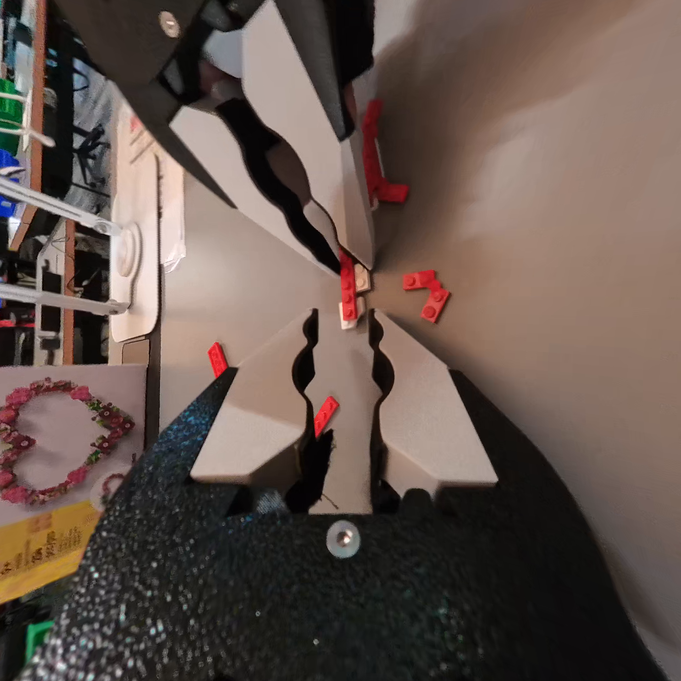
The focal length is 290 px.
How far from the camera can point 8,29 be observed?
11.313 ft

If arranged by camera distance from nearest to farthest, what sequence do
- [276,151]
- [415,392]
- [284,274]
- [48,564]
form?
[415,392], [276,151], [284,274], [48,564]

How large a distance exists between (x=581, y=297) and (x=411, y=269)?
2.75 inches

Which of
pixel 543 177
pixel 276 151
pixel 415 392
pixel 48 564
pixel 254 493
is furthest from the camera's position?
pixel 48 564

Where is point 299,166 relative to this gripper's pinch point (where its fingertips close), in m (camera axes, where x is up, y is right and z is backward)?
(0.082, -0.023, -0.008)

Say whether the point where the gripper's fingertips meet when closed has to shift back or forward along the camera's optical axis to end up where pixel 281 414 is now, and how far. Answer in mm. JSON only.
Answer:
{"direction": "back", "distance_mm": 74}

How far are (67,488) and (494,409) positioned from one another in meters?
0.404

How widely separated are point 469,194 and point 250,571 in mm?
153

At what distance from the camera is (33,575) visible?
0.278 m

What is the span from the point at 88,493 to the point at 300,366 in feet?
1.178

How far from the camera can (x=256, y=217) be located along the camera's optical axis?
0.475 feet

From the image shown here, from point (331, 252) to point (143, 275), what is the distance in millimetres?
309

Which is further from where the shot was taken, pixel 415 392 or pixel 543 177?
pixel 543 177

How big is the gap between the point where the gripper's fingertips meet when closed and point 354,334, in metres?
0.021

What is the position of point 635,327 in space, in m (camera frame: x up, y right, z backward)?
(0.004, 0.101, -0.097)

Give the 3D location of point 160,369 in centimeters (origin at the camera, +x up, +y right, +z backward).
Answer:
(-3.4, -20.6, -32.7)

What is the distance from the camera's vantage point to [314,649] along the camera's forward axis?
0.127 feet

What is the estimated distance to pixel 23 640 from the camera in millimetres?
2426

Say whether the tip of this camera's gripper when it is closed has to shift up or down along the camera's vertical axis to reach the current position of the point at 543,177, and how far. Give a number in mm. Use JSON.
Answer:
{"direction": "up", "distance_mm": 50}

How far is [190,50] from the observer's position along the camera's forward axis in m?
0.104

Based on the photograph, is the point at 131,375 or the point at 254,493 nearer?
the point at 254,493

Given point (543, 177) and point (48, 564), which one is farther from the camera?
point (48, 564)

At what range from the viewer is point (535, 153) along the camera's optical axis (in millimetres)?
116

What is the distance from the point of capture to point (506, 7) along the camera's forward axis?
12.3 cm

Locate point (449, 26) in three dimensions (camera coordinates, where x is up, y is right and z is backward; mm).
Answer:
(152, 53, -138)

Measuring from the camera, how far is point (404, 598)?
0.142 feet

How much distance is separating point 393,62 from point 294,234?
0.112 meters
